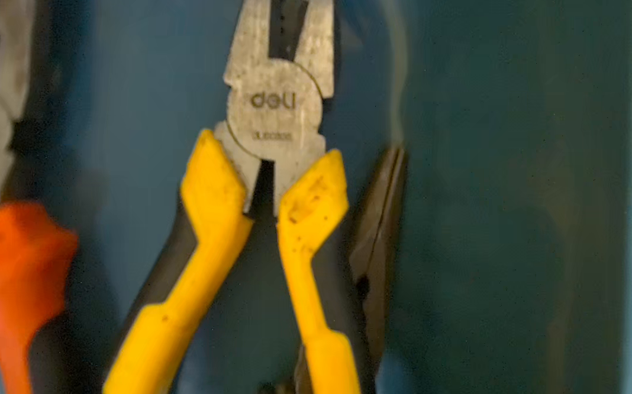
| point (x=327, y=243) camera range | 0.086m |
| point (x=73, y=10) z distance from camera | 0.105m |
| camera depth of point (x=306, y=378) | 0.093m |
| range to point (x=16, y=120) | 0.094m |
